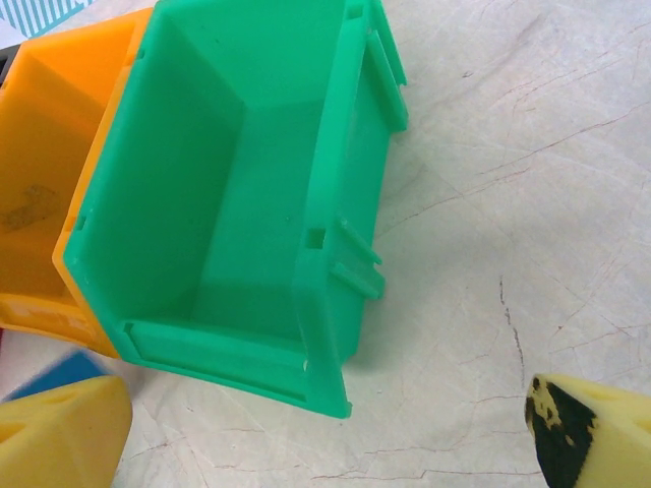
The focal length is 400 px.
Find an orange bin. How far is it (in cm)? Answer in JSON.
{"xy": [62, 88], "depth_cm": 26.9}
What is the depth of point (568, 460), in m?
0.08
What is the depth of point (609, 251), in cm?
15.8
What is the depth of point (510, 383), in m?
0.16
